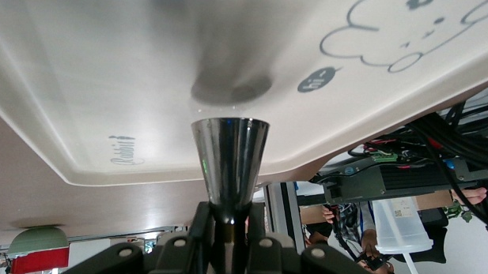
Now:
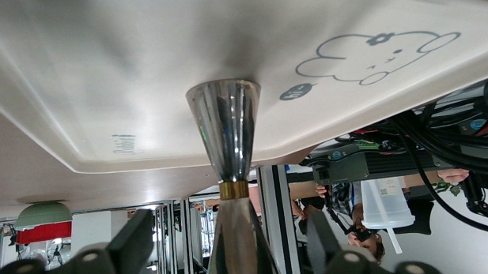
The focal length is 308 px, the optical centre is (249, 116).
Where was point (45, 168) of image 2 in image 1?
[37, 182]
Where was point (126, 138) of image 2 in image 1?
[124, 141]
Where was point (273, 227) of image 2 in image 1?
hidden
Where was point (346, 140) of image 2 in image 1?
[359, 154]
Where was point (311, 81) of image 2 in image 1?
[335, 64]
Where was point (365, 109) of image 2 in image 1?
[389, 107]
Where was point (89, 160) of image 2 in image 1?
[85, 171]
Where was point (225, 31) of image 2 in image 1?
out of view
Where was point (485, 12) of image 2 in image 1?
out of view
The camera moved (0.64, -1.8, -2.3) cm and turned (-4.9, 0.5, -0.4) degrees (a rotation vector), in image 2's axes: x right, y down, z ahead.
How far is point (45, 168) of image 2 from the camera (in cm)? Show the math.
Same point in image 1: (37, 182)
Lens distortion: small
Corrected for the turn = (37, 182) rotated by (4.9, -0.5, 0.4) degrees = (36, 154)
Disparity in y = 154 − 168 = -14 px
Pixels from centre = 154 − 116 = 38 px
Depth = (focal length × move down − pixels from centre × move ahead) / disparity = (308 × (-1.8) − 38 × (-2.3)) / (-14) = (-554.4 − (-87.4)) / (-14) = -467 / (-14) = 33.4 cm
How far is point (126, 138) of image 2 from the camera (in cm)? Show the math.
Same point in image 1: (124, 141)
Lens distortion: small
Corrected for the turn = (124, 141) rotated by (4.9, -0.5, 0.4) degrees = (121, 114)
Disparity in y = 114 − 138 = -24 px
Pixels from centre = 114 − 116 = -2 px
Depth = (focal length × move down − pixels from centre × move ahead) / disparity = (308 × (-1.8) − (-2) × (-2.3)) / (-24) = (-554.4 − 4.6) / (-24) = -559 / (-24) = 23.3 cm
